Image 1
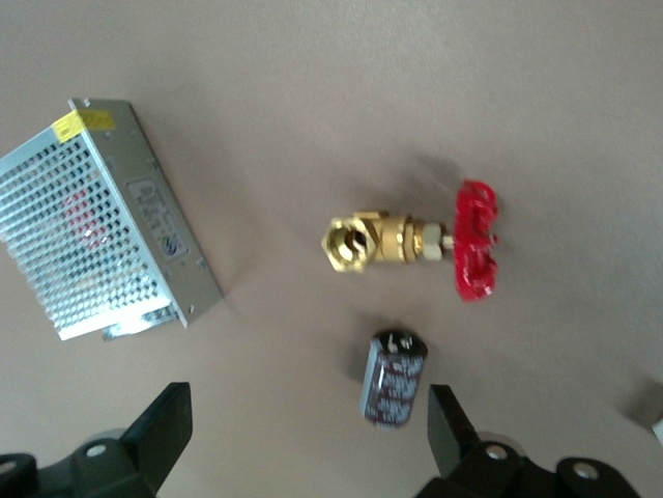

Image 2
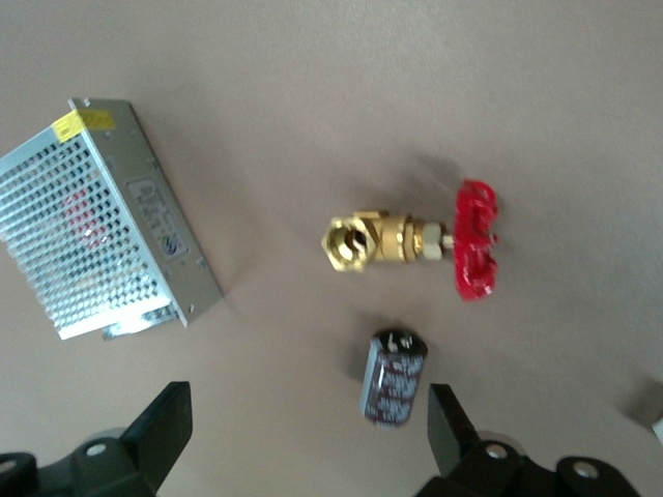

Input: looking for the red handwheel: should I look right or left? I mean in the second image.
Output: right
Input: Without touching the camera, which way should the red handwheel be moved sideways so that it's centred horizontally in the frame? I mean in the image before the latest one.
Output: left
